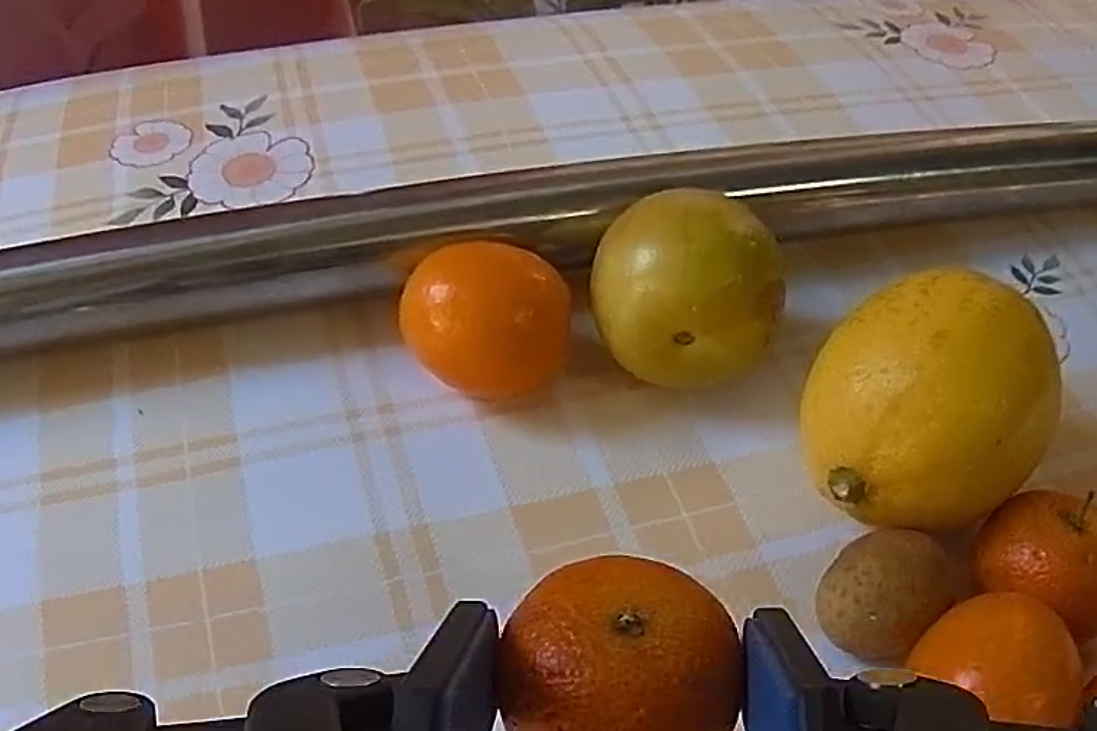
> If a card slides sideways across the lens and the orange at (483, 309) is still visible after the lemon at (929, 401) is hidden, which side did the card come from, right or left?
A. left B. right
B.
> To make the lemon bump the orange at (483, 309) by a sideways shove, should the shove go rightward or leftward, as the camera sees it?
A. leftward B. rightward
A.
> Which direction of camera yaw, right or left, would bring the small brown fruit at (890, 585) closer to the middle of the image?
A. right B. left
A.
